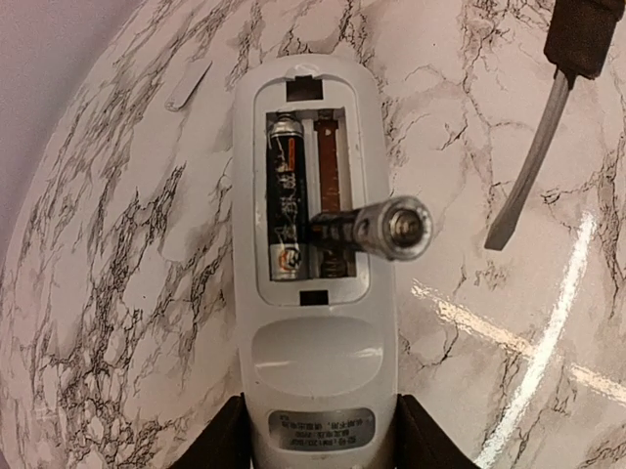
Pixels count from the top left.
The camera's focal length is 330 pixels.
Would you mind estimating how wide the battery @ column 288, row 204 is (cm)? Digits only.
1

